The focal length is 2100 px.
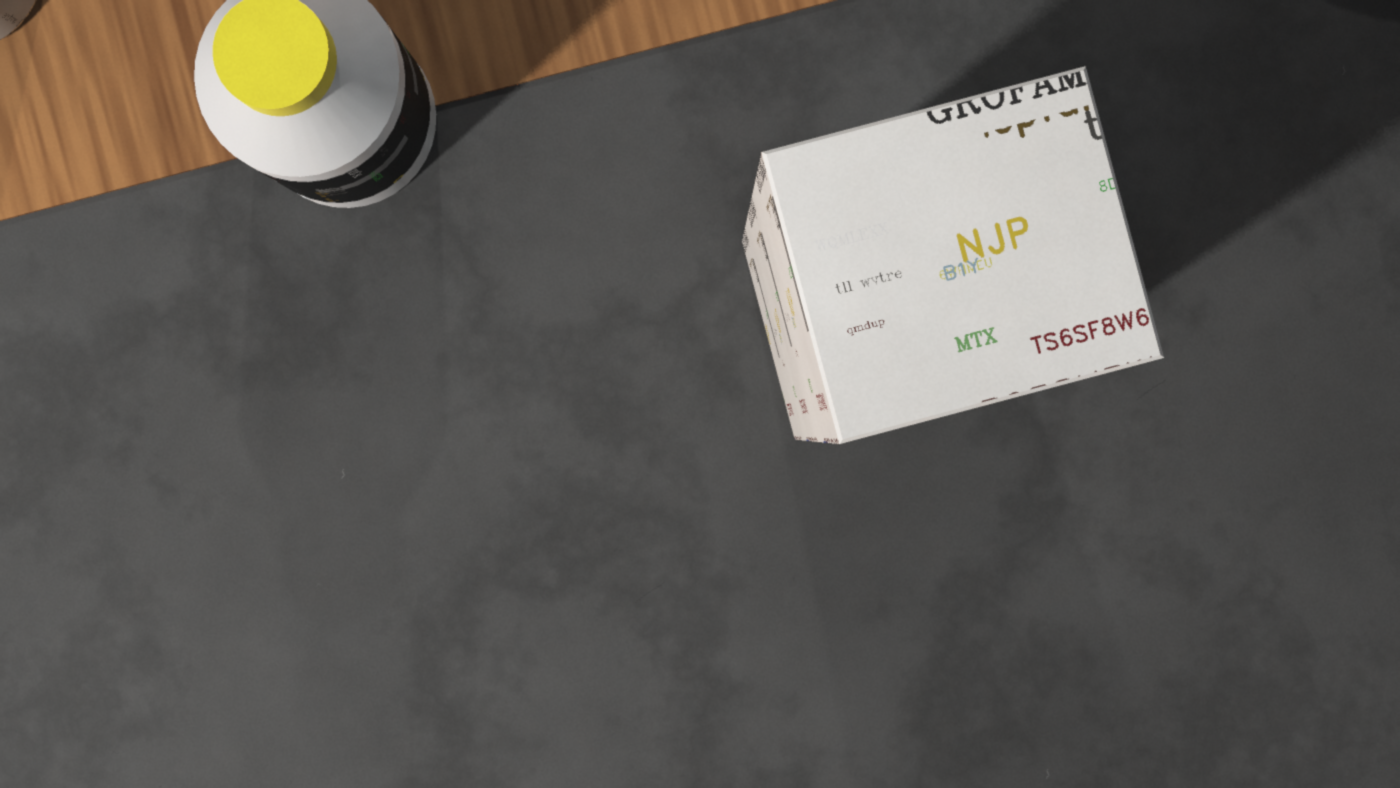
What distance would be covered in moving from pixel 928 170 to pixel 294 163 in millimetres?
204

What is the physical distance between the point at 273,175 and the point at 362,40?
4.7cm

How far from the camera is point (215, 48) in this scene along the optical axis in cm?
54.3

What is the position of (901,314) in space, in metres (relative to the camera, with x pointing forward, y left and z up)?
(0.447, -0.043, 0.017)

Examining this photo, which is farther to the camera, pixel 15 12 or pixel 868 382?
pixel 15 12

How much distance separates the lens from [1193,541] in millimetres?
659

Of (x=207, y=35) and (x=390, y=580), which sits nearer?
(x=207, y=35)

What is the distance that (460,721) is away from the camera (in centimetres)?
65.8

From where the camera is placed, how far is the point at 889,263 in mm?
447

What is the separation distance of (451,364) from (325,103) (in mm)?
123

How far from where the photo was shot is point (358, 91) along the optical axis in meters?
0.57

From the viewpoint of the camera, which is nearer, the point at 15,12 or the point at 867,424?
the point at 867,424

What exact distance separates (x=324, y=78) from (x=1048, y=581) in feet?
0.90

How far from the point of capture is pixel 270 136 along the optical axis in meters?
0.56

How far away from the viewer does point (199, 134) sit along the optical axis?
660mm

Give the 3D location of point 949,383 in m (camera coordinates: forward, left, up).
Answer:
(0.446, -0.053, 0.002)

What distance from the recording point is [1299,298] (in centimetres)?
66.1

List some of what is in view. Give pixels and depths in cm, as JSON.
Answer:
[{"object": "box", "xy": [945, 261], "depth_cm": 44.7}]
